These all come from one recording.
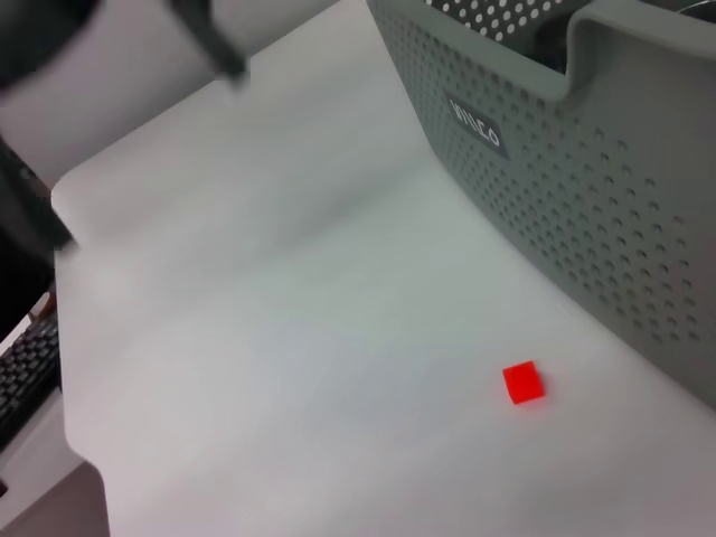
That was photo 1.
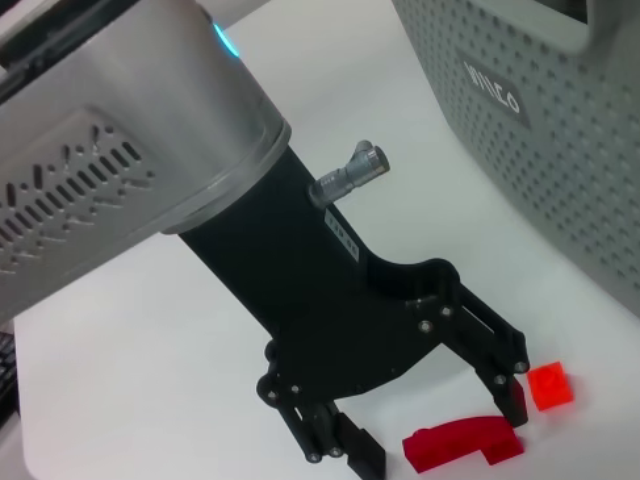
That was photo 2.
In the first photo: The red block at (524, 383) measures 0.018 metres across.
